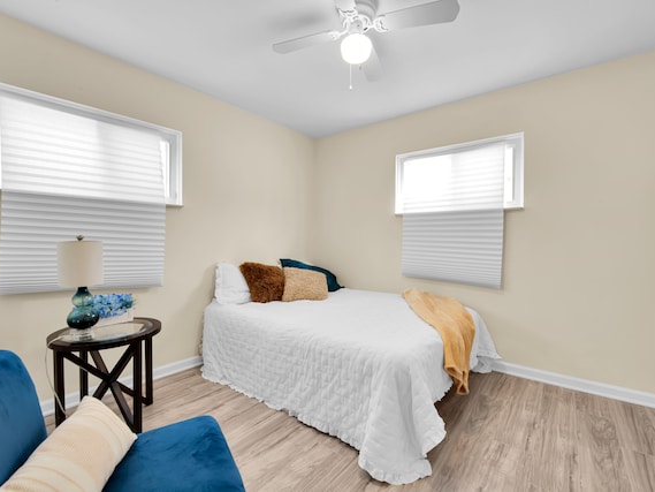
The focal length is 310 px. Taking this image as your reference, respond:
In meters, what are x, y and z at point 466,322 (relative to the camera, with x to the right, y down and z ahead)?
(1.08, 0.59, 2.39)

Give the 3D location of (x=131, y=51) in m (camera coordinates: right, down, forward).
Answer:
(-1.42, -1.42, 2.27)

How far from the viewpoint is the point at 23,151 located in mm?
1993

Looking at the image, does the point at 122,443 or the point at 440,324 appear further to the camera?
the point at 440,324

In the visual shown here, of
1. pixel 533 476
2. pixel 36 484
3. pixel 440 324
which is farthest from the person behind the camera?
pixel 440 324

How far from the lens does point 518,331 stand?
8.83ft

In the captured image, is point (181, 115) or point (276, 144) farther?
point (276, 144)

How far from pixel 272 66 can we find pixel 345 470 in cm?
277

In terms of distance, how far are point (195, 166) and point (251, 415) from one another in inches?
84.4

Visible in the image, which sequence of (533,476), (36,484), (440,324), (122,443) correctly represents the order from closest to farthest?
(36,484), (122,443), (533,476), (440,324)

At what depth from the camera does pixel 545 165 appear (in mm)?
2578

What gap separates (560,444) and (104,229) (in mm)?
3310

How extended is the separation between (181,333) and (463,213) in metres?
2.83

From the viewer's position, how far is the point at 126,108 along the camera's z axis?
244 centimetres

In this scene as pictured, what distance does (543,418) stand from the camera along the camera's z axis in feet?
6.75

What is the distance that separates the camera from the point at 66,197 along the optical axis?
212 cm

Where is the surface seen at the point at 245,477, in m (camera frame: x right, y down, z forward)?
(-0.41, 1.17, 1.57)

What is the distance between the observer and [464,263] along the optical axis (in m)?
2.92

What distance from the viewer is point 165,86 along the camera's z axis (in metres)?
2.66

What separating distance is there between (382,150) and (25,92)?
2980 millimetres

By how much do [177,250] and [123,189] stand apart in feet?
2.09

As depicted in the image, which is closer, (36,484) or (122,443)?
(36,484)

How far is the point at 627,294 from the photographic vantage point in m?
2.27
